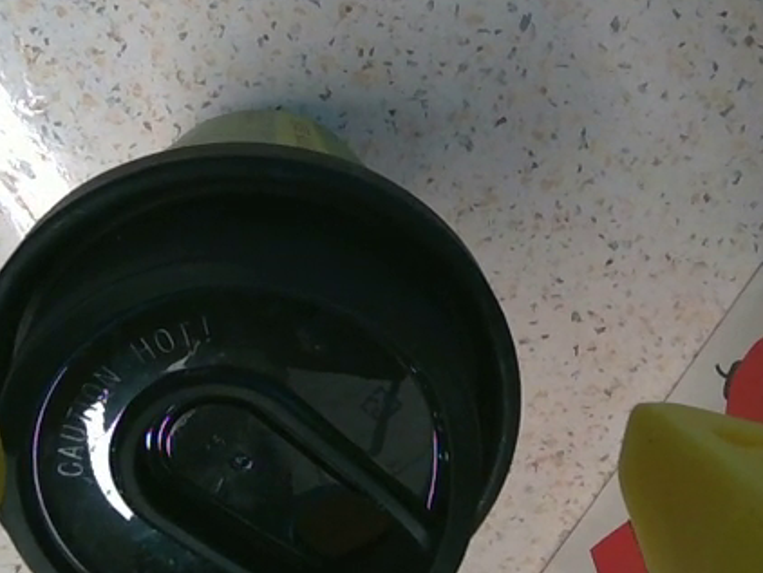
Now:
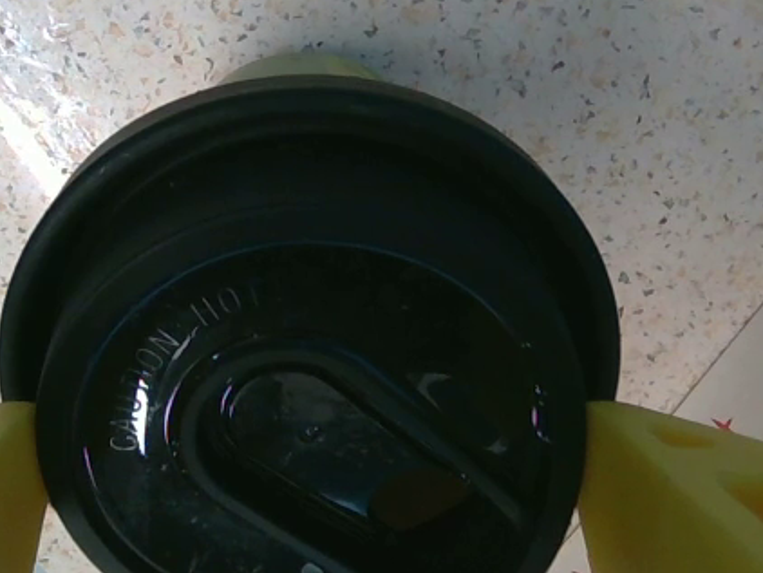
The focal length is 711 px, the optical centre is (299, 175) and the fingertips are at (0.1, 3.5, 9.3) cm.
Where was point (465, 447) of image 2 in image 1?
[378, 475]
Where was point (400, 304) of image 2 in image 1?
[313, 345]
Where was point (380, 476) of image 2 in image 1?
[304, 502]
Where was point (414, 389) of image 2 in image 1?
[329, 422]
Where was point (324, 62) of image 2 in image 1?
[276, 125]
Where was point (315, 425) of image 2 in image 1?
[244, 454]
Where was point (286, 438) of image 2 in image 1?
[218, 465]
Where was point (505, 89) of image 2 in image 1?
[453, 144]
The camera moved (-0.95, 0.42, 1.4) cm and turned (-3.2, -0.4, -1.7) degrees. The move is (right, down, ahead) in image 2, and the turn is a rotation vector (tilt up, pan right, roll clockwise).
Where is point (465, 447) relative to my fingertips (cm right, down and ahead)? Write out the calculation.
Same point in image 1: (378, 475)
Lens distortion: small
Corrected for the turn = (378, 475) rotated by (3.2, 0.4, 1.7) degrees = (373, 432)
Parallax in x = 373 − 465 = -92 px
Pixels from centre = 373 − 299 = 74 px
Depth = (focal length × move right − pixels from centre × move ahead) / parallax = (711 × (-0.95) − 74 × 1.4) / (-92) = (-675.45 − 103.6) / (-92) = -779.05 / (-92) = 8.5 cm
Right of the camera = (x − centre x) × depth / focal length = (465 − 299) × 8.5 / 711 = 2.0 cm
Down from the camera = (y − centre y) × depth / focal length = (447 − 175) × 8.5 / 711 = 3.3 cm
From the fingertips = (right, down, depth) − fingertips = (2.0, 3.3, 8.5) − (0.1, 3.5, 9.3) = (1.9, -0.2, -0.8) cm
Between the fingers? yes
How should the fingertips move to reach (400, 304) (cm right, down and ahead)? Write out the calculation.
Same point in image 1: (313, 345)
Lens distortion: small
Corrected for the turn = (313, 345) rotated by (3.2, 0.4, 1.7) degrees = (313, 304)
Parallax in x = 313 − 400 = -87 px
Pixels from centre = 313 − 299 = 14 px
Depth = (focal length × move right − pixels from centre × move ahead) / parallax = (711 × (-0.95) − 14 × 1.4) / (-87) = (-675.45 − 19.6) / (-87) = -695.05 / (-87) = 8.0 cm
Right of the camera = (x − centre x) × depth / focal length = (400 − 299) × 8.0 / 711 = 1.1 cm
Down from the camera = (y − centre y) × depth / focal length = (304 − 175) × 8.0 / 711 = 1.5 cm
From the fingertips = (right, down, depth) − fingertips = (1.1, 1.5, 8.0) − (0.1, 3.5, 9.3) = (1.0, -2.0, -1.3) cm
Between the fingers? no
